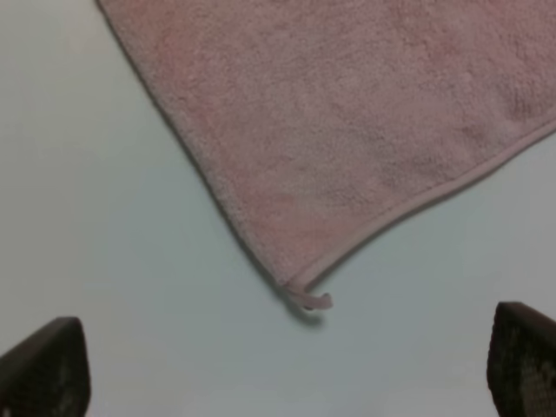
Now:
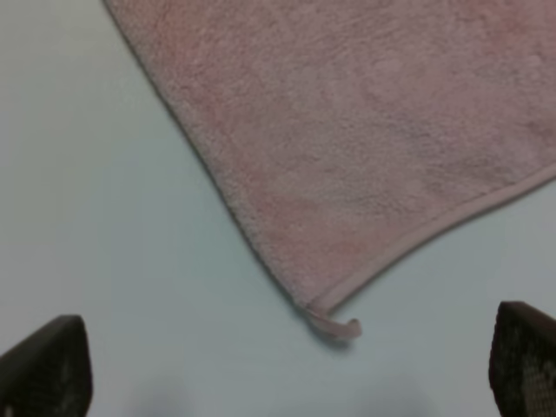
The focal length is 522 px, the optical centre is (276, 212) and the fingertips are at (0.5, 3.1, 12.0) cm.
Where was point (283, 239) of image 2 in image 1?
[265, 227]
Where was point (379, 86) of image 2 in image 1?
[342, 98]
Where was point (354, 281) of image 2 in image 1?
[326, 261]
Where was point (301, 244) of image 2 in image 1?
[281, 231]
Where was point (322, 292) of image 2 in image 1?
[299, 271]
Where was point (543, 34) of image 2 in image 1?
[473, 55]
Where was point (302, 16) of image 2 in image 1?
[278, 40]
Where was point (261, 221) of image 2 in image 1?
[246, 212]
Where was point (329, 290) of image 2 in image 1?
[305, 269]
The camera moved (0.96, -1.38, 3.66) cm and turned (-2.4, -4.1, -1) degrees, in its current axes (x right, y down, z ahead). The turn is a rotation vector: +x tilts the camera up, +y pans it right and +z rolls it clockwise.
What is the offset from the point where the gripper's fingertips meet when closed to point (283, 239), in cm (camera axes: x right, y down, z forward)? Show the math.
Same point in image 1: (265, 227)
Lens distortion: small
With the camera's turn undone = (265, 227) rotated by (2.4, 4.1, 1) degrees = (302, 205)
Shift in y = 205 - 239 = -34 px
Pixels from centre = 205 - 212 = -7 px
Depth = (focal length × move down - pixels from centre × move ahead) / shift = (522 × (-1.38) - (-7) × 3.66) / (-34) = (-720.36 - (-25.62)) / (-34) = -694.74 / (-34) = 20.4 cm
Right of the camera = (x - centre x) × depth / focal length = (283 - 276) × 20.4 / 522 = 0.3 cm
Down from the camera = (y - centre y) × depth / focal length = (239 - 212) × 20.4 / 522 = 1.1 cm
Offset = (right, down, depth) - fingertips = (0.3, 1.1, 20.4) - (0.5, 3.1, 12.0) = (-0.2, -2.0, 8.4) cm
Between the fingers? no
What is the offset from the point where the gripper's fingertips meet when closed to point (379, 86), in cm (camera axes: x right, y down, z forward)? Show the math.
Same point in image 1: (342, 98)
Lens distortion: small
With the camera's turn undone = (342, 98) rotated by (2.4, 4.1, 1) degrees = (383, 75)
Shift in y = 75 - 86 = -11 px
Pixels from centre = 75 - 212 = -137 px
Depth = (focal length × move down - pixels from centre × move ahead) / shift = (522 × (-1.38) - (-137) × 3.66) / (-11) = (-720.36 - (-501.42)) / (-11) = -218.94 / (-11) = 19.9 cm
Right of the camera = (x - centre x) × depth / focal length = (379 - 276) × 19.9 / 522 = 3.9 cm
Down from the camera = (y - centre y) × depth / focal length = (86 - 212) × 19.9 / 522 = -4.8 cm
Offset = (right, down, depth) - fingertips = (3.9, -4.8, 19.9) - (0.5, 3.1, 12.0) = (3.4, -7.9, 7.9) cm
Between the fingers? no
